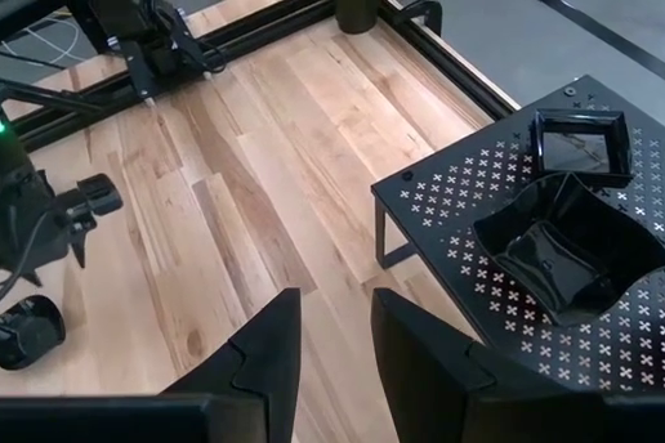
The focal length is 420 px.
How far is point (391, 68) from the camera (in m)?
0.647
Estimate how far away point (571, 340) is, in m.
0.271
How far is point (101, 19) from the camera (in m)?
0.600
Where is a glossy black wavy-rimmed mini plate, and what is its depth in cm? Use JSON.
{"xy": [572, 249], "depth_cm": 29.5}
